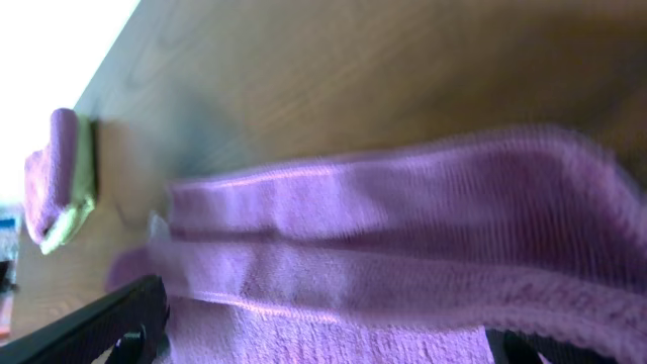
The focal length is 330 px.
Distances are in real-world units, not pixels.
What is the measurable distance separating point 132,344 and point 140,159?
295 millimetres

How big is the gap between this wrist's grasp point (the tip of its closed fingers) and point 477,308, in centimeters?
4.8

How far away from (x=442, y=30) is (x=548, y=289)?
10.2 centimetres

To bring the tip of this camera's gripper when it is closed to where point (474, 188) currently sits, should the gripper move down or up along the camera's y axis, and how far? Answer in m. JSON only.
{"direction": "up", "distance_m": 0.032}

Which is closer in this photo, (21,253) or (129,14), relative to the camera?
(129,14)

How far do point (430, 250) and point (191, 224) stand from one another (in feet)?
0.605

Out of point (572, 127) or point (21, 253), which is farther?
point (21, 253)

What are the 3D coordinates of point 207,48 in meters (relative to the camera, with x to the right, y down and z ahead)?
(-0.092, -0.109, 0.268)

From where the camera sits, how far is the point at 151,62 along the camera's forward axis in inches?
13.81

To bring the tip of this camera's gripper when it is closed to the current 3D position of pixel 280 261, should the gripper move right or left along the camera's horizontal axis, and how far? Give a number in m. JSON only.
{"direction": "left", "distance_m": 0.020}

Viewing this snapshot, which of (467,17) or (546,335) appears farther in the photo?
(467,17)

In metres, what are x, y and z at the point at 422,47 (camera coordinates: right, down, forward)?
(0.043, -0.057, 0.139)

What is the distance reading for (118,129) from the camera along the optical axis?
395mm

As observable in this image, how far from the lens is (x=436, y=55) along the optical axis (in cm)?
13.4

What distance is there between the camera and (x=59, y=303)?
477 millimetres

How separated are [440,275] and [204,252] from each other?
15.3 centimetres

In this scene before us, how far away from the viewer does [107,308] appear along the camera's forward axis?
7.0 cm

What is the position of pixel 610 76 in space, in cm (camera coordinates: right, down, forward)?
(8.6, -3.1, 9.6)

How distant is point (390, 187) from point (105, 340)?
108mm

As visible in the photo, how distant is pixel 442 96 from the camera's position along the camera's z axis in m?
0.130

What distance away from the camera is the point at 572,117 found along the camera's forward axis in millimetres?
101

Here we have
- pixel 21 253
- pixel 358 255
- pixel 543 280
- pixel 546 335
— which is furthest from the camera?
pixel 21 253

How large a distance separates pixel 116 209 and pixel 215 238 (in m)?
0.212

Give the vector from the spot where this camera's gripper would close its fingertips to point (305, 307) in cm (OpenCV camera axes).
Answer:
(-0.7, 2.3, 5.5)

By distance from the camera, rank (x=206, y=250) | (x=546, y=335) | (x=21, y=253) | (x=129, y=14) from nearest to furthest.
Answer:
(x=546, y=335) → (x=206, y=250) → (x=129, y=14) → (x=21, y=253)

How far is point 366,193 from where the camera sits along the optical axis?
0.146m

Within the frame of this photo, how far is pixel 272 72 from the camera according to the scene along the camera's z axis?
0.206 m
